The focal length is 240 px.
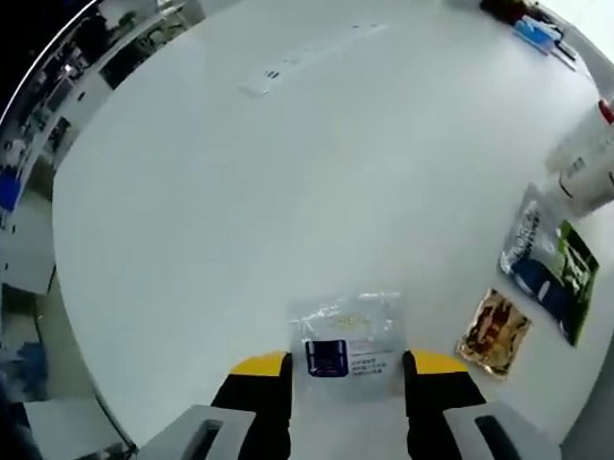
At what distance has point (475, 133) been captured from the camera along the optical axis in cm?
20.1

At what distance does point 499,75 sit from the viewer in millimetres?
237

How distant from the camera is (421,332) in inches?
5.97

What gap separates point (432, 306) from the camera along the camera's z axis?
0.157 meters

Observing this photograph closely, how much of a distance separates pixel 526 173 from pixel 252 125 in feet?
1.017

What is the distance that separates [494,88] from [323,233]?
33.5 centimetres

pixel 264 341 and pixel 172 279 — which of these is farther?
pixel 172 279

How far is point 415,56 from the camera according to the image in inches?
10.23

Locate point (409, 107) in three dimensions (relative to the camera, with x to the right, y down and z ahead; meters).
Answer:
(0.107, -0.139, 0.222)

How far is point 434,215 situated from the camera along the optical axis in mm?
179

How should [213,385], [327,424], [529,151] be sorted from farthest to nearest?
1. [529,151]
2. [213,385]
3. [327,424]

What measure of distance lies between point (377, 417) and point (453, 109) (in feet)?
1.051

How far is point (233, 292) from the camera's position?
185mm

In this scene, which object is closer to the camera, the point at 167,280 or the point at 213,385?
the point at 213,385

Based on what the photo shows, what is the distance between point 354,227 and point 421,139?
0.116 metres

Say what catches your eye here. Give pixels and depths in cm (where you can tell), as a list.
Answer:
- white power strip [312, 54]: 28.1 cm
- pouch [549, 267]
- white round table [295, 199]: 20.2 cm
- clear sachet [346, 333]

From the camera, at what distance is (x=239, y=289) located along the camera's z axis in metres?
0.185

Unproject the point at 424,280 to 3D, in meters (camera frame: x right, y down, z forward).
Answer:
(0.089, 0.038, 0.164)
